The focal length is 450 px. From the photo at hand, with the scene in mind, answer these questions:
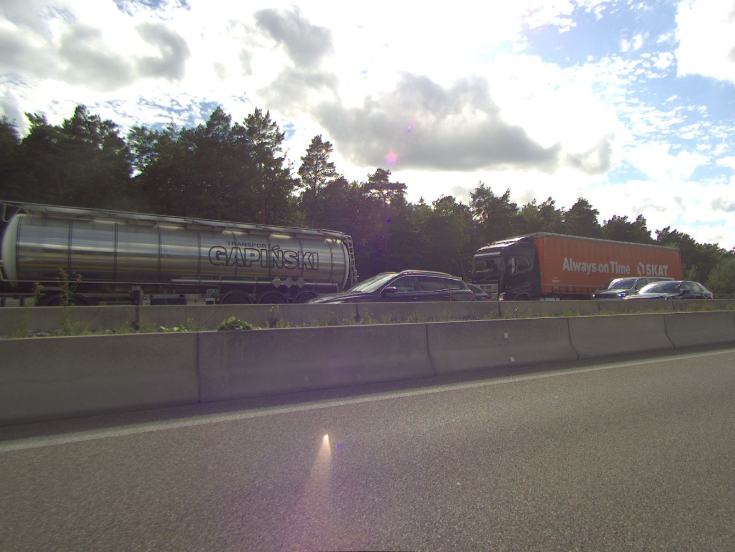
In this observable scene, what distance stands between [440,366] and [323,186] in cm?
4582

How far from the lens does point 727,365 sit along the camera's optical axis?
8133 mm

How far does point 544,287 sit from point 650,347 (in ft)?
45.6

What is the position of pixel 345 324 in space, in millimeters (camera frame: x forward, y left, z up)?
(6578, 320, -681)

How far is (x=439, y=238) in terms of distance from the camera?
58.9 m

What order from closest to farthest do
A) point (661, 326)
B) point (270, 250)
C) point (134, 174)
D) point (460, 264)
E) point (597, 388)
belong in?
point (597, 388) → point (661, 326) → point (270, 250) → point (134, 174) → point (460, 264)

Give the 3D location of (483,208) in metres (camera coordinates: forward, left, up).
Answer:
(70.68, -18.23, 10.11)

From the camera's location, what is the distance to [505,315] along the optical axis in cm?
825

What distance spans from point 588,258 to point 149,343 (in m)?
25.3

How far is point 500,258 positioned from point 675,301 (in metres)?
11.9

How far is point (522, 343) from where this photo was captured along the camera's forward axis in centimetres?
830

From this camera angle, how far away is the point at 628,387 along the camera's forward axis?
250 inches

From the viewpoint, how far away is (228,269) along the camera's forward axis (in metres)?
16.0

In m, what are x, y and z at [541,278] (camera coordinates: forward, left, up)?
(23.58, -9.11, -0.11)

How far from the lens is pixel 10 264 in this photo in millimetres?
13086

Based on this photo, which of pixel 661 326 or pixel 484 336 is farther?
pixel 661 326

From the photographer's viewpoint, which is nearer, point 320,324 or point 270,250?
point 320,324

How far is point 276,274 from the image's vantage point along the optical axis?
55.8 ft

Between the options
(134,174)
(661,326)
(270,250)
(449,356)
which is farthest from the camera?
(134,174)

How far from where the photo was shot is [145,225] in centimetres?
1486

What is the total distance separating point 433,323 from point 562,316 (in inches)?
127

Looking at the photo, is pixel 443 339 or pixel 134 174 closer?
pixel 443 339

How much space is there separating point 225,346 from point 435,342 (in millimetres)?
3323
